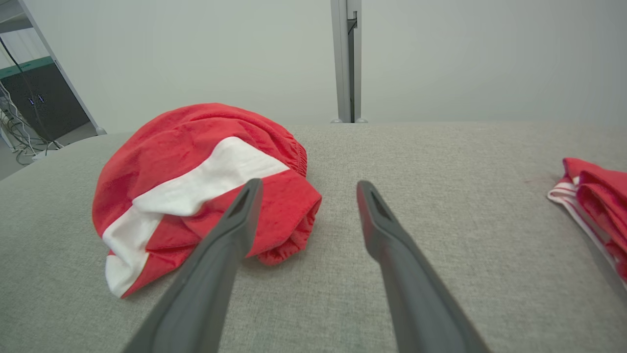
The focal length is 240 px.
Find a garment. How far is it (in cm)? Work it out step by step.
Pixel: (196, 172)
Edge pixels: (92, 216), (306, 169)
Size in pixels = √((306 - 92)² + (216 - 169)²) = 219 px
Actual size ≈ 16.6 cm
Depth = focal length × actual size / size in pixels = 240 × 16.6 / 219 = 18.2 cm
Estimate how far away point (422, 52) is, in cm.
54.7
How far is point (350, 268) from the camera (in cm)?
16.6
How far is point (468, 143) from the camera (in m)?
0.288
